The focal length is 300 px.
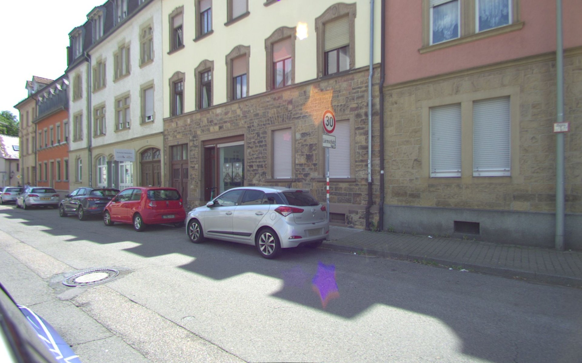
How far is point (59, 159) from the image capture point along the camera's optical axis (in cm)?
2830

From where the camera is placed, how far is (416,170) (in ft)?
26.7

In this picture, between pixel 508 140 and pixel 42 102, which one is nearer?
pixel 508 140

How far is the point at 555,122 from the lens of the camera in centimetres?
637

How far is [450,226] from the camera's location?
7.57 meters

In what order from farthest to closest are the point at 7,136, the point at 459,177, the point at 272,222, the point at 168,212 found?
the point at 7,136 > the point at 168,212 > the point at 459,177 > the point at 272,222

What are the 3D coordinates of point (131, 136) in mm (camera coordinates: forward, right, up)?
(18795, -9634, 2657)

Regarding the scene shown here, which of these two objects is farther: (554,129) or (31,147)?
(31,147)

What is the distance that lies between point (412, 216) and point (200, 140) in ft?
32.9

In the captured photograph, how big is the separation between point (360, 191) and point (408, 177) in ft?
4.79

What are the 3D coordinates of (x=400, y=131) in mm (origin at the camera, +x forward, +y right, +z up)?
(8407, 3172, 1316)

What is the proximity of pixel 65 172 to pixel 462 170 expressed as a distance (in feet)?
103

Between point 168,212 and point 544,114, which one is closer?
point 544,114

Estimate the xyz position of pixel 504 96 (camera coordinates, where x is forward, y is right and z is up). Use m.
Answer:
(7.03, 5.06, 1.90)

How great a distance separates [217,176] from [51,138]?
24.8 meters

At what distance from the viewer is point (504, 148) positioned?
23.3ft

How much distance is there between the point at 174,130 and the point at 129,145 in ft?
16.9

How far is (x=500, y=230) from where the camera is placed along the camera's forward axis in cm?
694

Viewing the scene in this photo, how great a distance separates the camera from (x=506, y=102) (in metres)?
7.16

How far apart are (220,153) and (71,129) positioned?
18981mm

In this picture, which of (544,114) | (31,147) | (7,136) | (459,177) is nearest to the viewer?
(544,114)

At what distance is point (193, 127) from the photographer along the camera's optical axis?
47.8ft

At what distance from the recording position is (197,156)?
47.2ft
